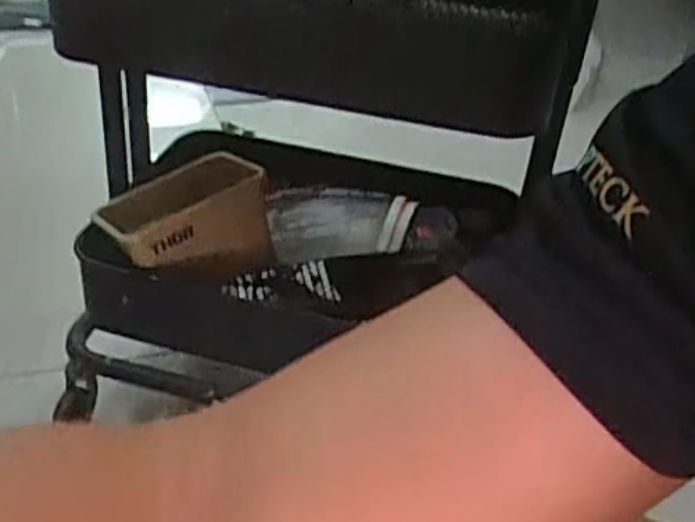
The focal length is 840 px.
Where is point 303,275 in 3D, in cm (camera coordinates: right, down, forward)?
(-4.6, 1.5, 86.5)

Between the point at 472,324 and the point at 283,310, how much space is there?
0.619 meters

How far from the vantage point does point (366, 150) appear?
3.155 feet

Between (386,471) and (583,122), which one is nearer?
(386,471)

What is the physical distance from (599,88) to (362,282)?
0.296 m

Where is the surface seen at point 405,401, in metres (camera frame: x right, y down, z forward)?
(0.015, 0.037, 0.223)

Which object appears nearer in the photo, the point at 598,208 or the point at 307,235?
the point at 598,208

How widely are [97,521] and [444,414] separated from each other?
9.2 centimetres

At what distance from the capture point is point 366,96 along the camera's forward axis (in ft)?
2.595

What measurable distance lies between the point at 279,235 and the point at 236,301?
0.342 ft

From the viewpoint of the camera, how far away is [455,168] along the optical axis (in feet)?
3.223

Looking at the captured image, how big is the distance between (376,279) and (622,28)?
0.329 m

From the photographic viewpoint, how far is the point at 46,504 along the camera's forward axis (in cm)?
20.7

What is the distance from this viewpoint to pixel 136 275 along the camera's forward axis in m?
0.792

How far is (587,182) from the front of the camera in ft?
0.757

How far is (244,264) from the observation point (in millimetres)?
834

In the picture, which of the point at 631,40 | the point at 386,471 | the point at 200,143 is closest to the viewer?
the point at 386,471

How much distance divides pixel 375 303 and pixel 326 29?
0.926 feet

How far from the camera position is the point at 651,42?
707mm

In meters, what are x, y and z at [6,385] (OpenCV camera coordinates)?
(-0.385, 0.140, 0.936)

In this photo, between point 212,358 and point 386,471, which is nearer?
point 386,471

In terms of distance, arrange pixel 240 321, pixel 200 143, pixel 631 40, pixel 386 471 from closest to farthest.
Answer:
pixel 386 471, pixel 631 40, pixel 240 321, pixel 200 143

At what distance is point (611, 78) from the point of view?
0.700 metres
